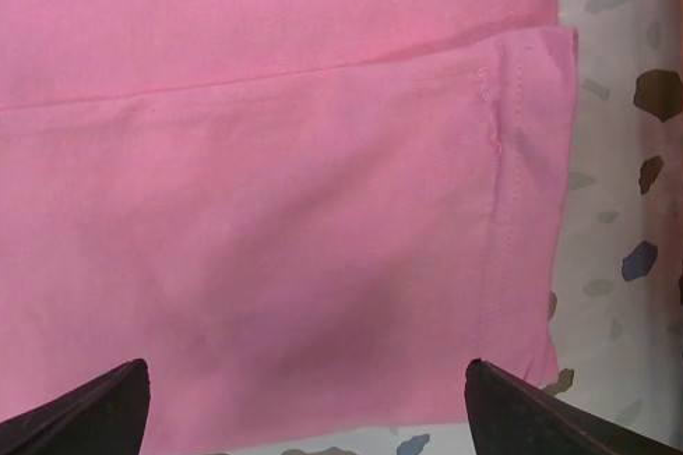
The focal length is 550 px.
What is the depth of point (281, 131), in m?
0.172
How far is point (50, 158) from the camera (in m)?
0.166
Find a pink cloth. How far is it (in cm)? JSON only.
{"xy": [307, 242], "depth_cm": 18.3}
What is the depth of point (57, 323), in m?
0.180
